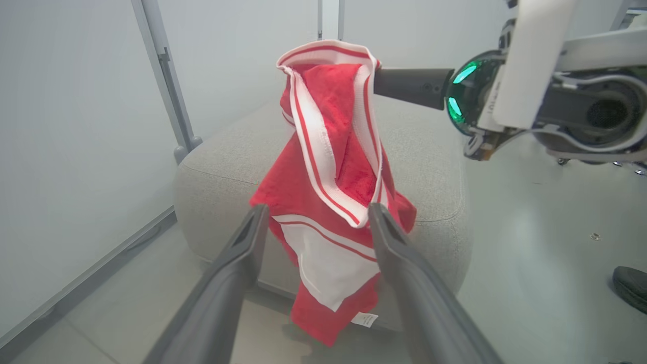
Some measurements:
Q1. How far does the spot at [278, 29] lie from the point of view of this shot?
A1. about 113.1 cm

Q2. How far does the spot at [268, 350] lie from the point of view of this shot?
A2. about 49.7 cm

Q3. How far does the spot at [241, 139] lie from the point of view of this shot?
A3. about 49.9 cm

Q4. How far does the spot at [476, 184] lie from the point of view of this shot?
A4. about 99.1 cm

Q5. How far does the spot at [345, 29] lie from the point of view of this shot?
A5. about 137.9 cm

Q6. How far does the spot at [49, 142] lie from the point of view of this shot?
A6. about 46.4 cm

